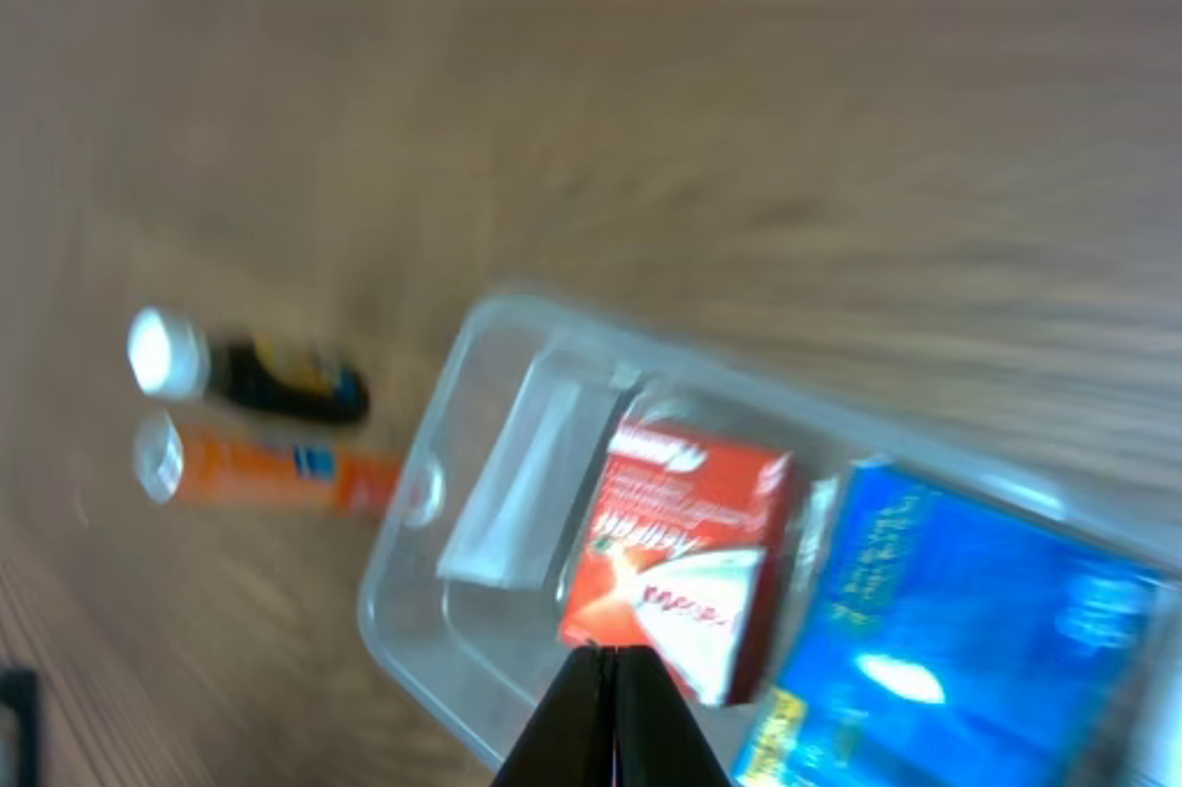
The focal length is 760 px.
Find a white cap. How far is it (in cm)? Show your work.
Location: (168, 344)
Edges: (168, 312), (168, 398)
Apparent size = 398 - 312 = 86 px
Actual size ≈ 3.9 cm
Distance from the camera = focal length × actual size / apparent size = 760 × 3.9 / 86 = 34.5 cm
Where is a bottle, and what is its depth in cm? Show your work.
Location: (279, 379)
Edges: (128, 345), (367, 406)
Apparent size = √((367 - 128)² + (406 - 345)²) = 247 px
Actual size ≈ 11.5 cm
Distance from the camera = focal length × actual size / apparent size = 760 × 11.5 / 247 = 35.4 cm
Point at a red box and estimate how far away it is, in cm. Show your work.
Location: (679, 562)
Edges: (587, 536), (775, 586)
Apparent size = √((775 - 587)² + (586 - 536)²) = 195 px
Actual size ≈ 6.8 cm
Distance from the camera = focal length × actual size / apparent size = 760 × 6.8 / 195 = 26.5 cm
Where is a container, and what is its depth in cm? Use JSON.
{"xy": [553, 370], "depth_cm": 34.5}
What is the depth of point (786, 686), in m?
0.232
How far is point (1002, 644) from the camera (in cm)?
20.3
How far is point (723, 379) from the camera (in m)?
0.299
